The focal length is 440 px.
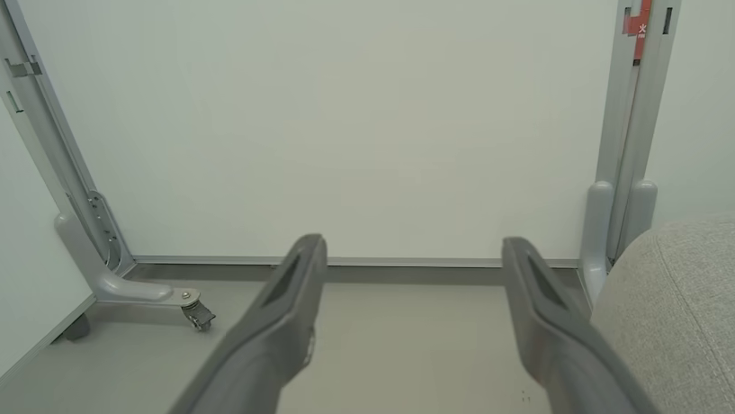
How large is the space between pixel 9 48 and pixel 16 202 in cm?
26.6

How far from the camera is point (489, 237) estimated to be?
0.79m

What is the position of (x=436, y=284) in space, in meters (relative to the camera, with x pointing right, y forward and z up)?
(0.142, 0.884, -0.159)

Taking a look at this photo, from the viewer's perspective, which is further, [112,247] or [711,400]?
[112,247]

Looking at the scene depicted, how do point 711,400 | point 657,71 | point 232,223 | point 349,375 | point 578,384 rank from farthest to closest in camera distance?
point 232,223
point 349,375
point 657,71
point 711,400
point 578,384

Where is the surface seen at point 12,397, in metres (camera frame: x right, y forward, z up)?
(-0.621, 0.783, -0.333)

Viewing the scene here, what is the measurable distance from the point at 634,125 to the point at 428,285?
18.40 inches

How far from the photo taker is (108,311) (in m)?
0.96

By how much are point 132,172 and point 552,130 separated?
0.78 meters

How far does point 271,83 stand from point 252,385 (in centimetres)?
72.0

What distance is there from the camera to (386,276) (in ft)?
3.05

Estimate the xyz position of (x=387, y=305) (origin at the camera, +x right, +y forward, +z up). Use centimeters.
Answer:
(4.0, 85.1, -19.3)

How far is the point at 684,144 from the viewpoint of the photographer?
0.65 m

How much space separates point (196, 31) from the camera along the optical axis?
0.72 metres

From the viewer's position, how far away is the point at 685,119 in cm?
62.9

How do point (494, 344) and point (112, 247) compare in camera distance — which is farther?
point (112, 247)

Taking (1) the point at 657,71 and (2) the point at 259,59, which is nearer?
(1) the point at 657,71

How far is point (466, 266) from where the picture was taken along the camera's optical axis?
3.009ft

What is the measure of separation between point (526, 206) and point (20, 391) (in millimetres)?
952

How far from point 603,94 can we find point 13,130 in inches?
36.27

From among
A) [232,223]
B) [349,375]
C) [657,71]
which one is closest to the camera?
[657,71]

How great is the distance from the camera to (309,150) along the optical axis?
0.79m

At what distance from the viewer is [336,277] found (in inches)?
37.33
